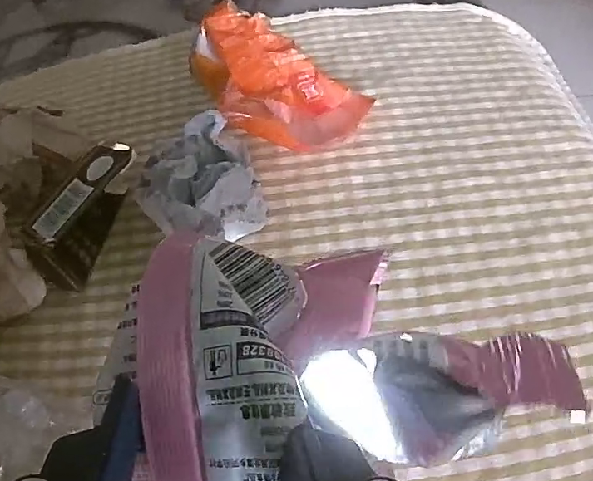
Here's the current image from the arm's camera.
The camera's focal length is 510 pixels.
distance the orange bag at 269,85 to pixel 468,4: 0.229m
pixel of the pink foil wrapper: 219,351
viewer distance to pixel 281,453: 0.104m
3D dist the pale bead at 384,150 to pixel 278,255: Not in frame
